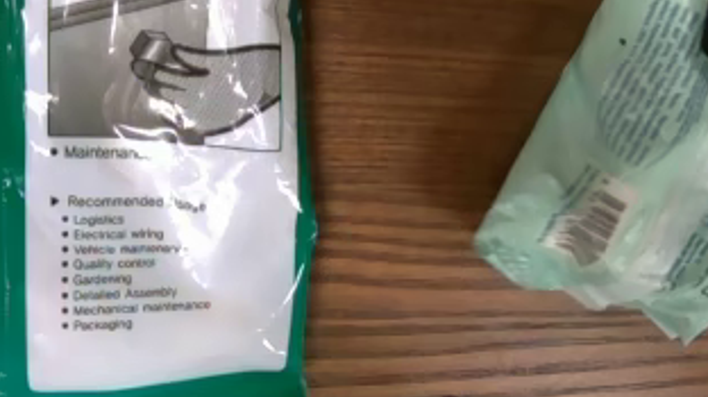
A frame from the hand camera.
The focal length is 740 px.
distance camera to the surface at (19, 350)	169mm.
depth reading for the surface at (672, 314)	211mm.
estimated 3D distance, the surface at (19, 350) to the surface at (436, 296)	106mm.
camera-to-surface at (289, 162) distance	169mm.
the surface at (411, 266) distance from viewpoint	204mm.
the surface at (491, 1) distance from lens	188mm.
the surface at (436, 296) distance from viewpoint	208mm.
the surface at (439, 78) camera range	190mm.
